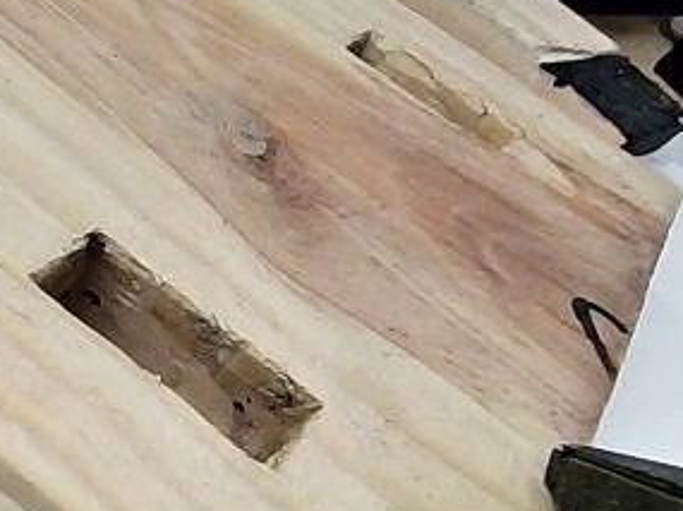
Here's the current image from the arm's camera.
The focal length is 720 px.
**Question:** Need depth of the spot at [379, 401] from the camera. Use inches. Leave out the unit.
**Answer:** 3.6

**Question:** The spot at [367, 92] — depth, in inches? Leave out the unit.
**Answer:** 5.6

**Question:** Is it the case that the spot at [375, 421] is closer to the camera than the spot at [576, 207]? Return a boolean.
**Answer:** True

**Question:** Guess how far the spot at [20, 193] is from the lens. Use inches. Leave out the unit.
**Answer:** 3.4

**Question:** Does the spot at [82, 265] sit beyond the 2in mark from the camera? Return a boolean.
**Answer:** True

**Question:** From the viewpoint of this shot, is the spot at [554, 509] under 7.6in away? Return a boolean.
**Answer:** True

